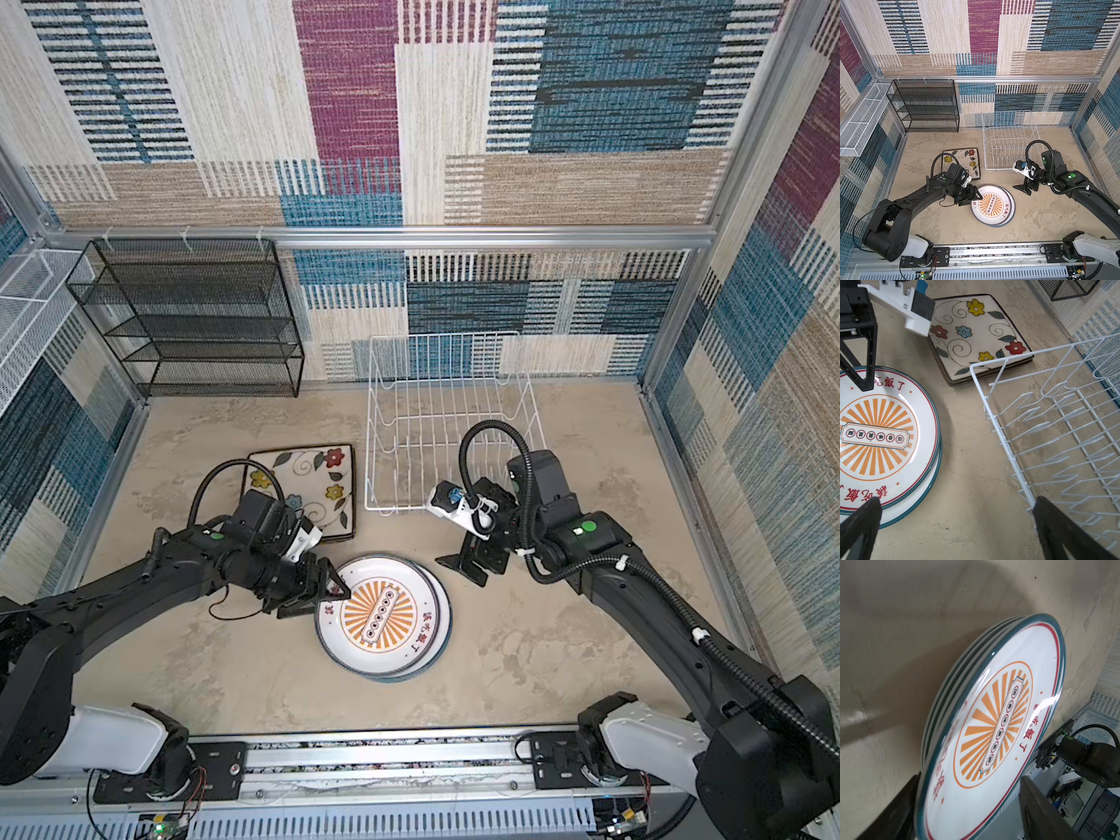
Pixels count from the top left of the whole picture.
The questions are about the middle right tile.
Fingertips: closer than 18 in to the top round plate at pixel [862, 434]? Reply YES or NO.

YES

